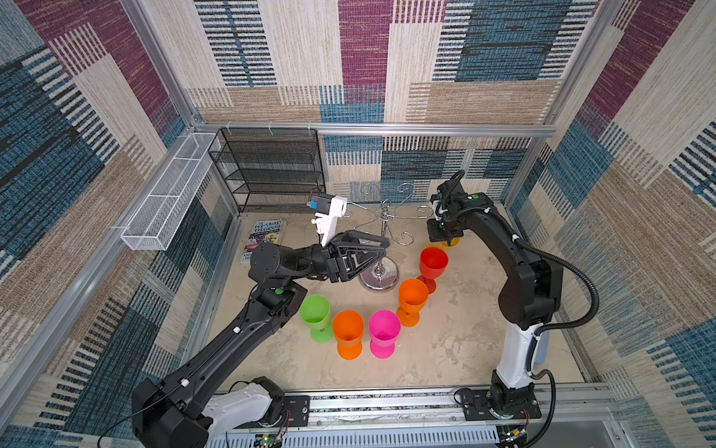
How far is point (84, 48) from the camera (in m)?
0.59
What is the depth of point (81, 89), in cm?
57.9
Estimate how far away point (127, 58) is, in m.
0.70
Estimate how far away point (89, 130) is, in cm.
59.6
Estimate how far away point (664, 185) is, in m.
0.61
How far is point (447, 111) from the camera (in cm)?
95.5
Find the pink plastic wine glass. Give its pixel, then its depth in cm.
(383, 329), 79.7 cm
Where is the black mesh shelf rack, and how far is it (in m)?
(281, 170), 1.124 m
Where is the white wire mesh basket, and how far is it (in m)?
(149, 228), 0.711 m
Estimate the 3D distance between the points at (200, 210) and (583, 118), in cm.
126.7
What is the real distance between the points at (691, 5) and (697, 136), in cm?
26.1
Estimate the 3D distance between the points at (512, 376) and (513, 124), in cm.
81.7
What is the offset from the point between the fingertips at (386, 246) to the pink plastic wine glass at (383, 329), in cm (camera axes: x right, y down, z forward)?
1.9, 24.9, 30.0
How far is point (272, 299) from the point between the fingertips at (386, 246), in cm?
22.8
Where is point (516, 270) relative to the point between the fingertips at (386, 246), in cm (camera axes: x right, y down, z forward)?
24.1, 4.5, 2.2
